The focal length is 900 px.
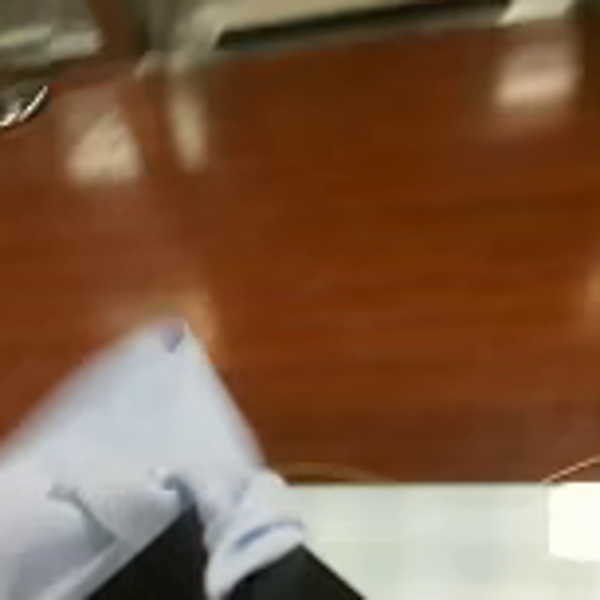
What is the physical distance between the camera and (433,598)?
2.393 ft

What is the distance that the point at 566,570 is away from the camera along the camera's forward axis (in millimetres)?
737

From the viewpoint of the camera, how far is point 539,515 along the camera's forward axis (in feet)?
2.54

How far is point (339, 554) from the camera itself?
30.15 inches

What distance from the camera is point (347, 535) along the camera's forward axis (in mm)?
779

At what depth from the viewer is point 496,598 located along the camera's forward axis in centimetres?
72.4

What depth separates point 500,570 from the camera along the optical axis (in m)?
0.74

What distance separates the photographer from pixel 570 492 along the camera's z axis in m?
0.79
